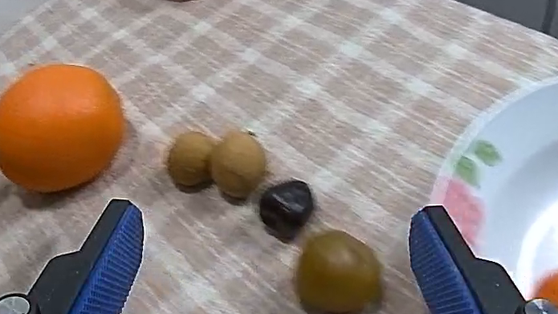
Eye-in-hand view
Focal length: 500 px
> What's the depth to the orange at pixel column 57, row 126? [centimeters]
Close to 22.2 cm.
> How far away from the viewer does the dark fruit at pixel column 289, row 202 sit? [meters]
About 0.206 m.
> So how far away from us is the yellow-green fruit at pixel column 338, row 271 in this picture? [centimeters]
17.2 cm, roughly.
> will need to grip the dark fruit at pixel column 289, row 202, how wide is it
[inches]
About 1.0 in, judging by the image.
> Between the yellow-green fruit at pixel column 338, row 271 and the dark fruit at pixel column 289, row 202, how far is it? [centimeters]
Roughly 4.2 cm.
